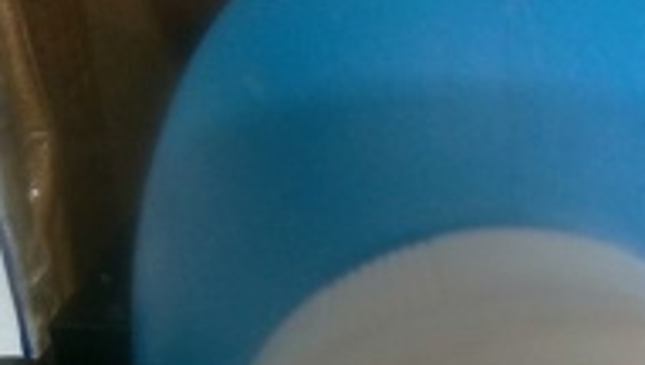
### The spot at pixel column 35, row 69 is how far from the camera, in inches? Tell me briefly.
Roughly 3.1in.

### Need depth of the spot at pixel column 21, row 207 from the camera. Give it in inches. Tell me briefly.
Maybe 3.0in.

### At what distance from the camera does the spot at pixel column 5, row 76 appear, in inches? Tell me briefly.
2.9in or so.

